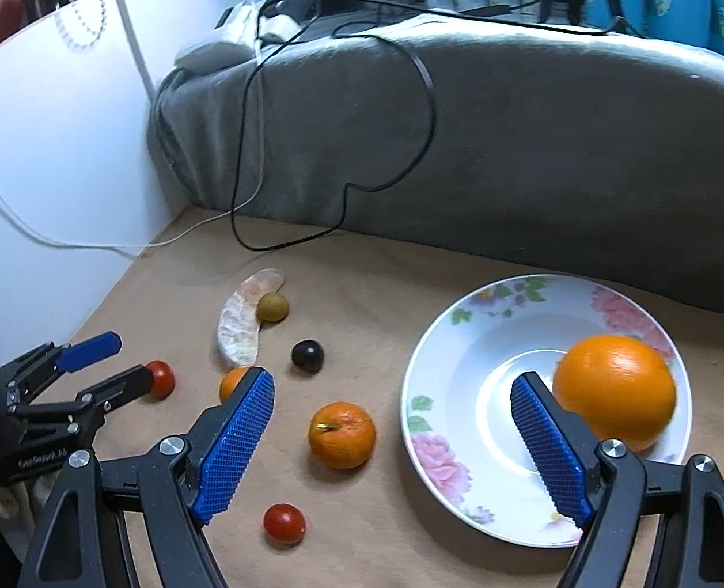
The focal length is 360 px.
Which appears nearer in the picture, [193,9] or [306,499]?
[306,499]

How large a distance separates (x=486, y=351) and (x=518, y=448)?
6.9 centimetres

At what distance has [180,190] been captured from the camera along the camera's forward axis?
463 mm

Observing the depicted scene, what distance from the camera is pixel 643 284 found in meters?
0.224

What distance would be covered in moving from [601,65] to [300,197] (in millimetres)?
307

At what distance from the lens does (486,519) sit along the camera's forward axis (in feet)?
0.455

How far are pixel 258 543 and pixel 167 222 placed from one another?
0.442m

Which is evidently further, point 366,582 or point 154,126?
point 154,126

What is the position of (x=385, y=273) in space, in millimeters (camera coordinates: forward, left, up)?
(311, -21, 18)

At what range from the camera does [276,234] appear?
1.295ft

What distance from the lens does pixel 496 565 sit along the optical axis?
0.451ft

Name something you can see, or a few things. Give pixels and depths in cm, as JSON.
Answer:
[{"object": "floral white plate", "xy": [444, 377], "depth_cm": 21.2}, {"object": "large orange", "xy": [614, 391], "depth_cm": 13.3}, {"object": "red tomato", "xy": [159, 377], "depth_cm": 26.1}, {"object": "cherry tomato", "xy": [284, 523], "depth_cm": 16.7}]

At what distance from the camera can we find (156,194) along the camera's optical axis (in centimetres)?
43.1

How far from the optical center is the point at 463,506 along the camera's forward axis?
14.7cm

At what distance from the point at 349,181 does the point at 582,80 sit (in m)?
0.217

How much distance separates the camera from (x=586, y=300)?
0.695ft

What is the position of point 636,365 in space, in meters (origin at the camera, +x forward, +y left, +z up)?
(0.133, -0.132, -0.037)

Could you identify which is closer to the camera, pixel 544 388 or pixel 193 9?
pixel 544 388
